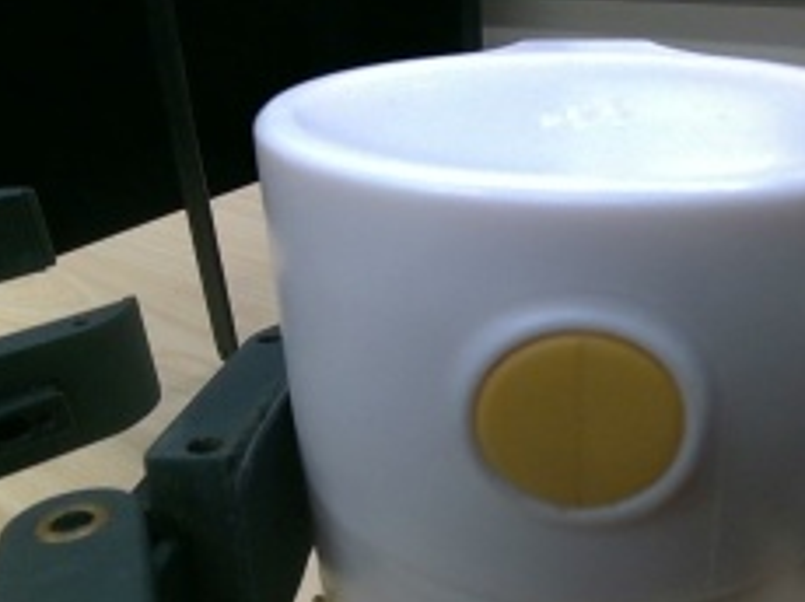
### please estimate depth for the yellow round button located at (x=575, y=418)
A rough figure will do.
0.06 meters

